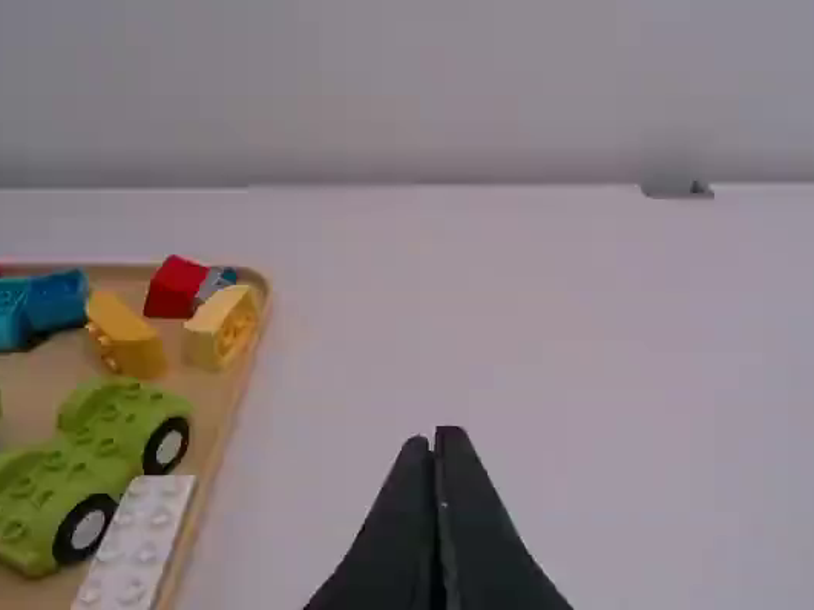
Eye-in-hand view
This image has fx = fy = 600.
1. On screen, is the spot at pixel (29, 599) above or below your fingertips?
below
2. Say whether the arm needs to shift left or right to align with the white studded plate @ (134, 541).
left
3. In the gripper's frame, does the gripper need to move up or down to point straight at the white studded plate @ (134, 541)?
down
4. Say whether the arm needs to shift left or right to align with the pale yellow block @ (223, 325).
left
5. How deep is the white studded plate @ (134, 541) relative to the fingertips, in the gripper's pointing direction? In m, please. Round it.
0.11
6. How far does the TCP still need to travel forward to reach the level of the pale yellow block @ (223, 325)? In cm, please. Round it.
23
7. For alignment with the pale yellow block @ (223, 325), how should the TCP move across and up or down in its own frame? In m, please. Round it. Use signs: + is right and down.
(-0.12, 0.12)
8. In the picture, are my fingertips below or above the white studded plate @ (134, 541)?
above
